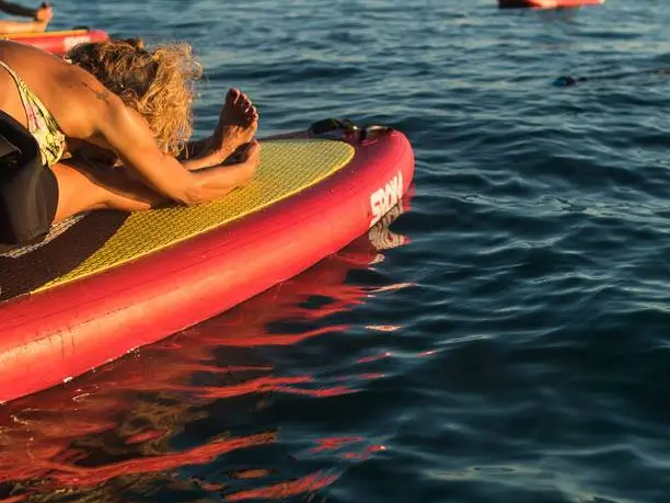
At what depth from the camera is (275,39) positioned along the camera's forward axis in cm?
1868

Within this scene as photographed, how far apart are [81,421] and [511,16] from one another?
23.7 m

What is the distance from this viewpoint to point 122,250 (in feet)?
14.9

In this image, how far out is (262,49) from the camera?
1704 cm

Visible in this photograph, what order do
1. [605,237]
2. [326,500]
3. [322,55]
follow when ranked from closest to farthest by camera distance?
1. [326,500]
2. [605,237]
3. [322,55]

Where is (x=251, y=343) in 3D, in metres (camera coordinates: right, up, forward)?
(-0.37, -0.40, 4.54)

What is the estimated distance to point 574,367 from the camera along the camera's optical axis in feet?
14.1

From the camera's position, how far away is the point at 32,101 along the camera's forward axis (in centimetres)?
389

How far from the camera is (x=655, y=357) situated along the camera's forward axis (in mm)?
4368

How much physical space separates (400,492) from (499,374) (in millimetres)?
1081

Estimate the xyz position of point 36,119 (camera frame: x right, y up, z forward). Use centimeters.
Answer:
(-114, 50, 391)

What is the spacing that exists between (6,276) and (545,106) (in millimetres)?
7895

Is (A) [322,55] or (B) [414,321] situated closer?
(B) [414,321]

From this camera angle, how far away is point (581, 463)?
353cm

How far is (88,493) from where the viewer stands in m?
3.28

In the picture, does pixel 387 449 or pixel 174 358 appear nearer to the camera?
pixel 387 449

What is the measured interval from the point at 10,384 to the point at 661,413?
245cm

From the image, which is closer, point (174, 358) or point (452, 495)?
point (452, 495)

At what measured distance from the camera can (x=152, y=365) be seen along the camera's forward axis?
4.28 meters

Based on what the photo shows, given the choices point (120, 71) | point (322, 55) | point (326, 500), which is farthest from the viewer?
point (322, 55)

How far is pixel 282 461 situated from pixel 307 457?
3.4 inches

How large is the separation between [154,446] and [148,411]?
0.94ft

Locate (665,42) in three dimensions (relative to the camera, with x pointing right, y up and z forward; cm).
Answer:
(596, 378, 1870)
